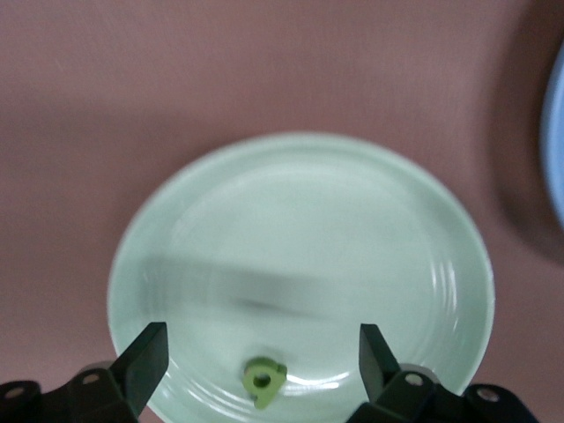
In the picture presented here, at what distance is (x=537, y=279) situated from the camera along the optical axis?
19.7cm

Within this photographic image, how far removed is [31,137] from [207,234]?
0.336ft

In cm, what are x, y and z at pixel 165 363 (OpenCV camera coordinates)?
(-5.3, 6.5, 14.9)

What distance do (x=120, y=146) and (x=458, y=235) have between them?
0.176 meters

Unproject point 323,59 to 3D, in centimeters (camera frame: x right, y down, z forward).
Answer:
(1.9, -7.4, 16.3)

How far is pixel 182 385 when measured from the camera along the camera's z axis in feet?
0.666

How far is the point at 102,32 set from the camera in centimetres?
15.9

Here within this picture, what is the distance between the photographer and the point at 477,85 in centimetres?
16.6

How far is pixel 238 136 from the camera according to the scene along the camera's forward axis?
0.173m

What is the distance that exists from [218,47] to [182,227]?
91 mm

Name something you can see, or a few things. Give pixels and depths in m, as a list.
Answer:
- small green foam letter [263,382]: 0.209 m

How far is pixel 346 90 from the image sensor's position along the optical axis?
6.56 inches

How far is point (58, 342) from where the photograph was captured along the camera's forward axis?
211mm

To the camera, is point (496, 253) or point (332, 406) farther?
point (332, 406)

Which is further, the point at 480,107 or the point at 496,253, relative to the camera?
the point at 496,253

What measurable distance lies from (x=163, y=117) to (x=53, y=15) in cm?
6.5

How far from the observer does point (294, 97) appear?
0.550 ft

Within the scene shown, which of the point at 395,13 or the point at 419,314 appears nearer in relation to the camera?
the point at 395,13
